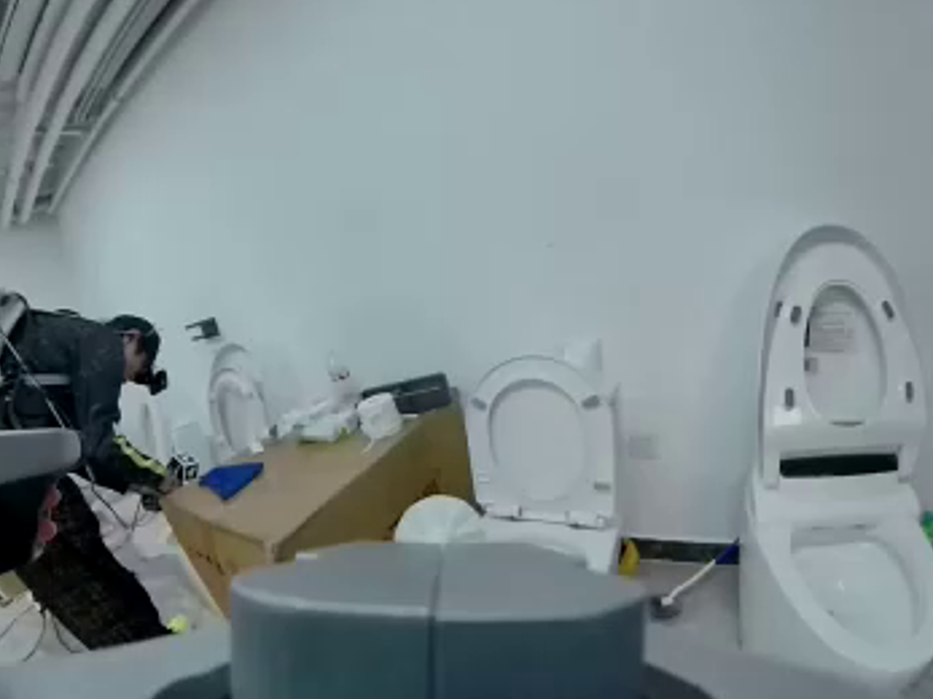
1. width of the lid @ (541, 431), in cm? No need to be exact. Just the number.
35
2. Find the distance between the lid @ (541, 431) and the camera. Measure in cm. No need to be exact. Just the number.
94
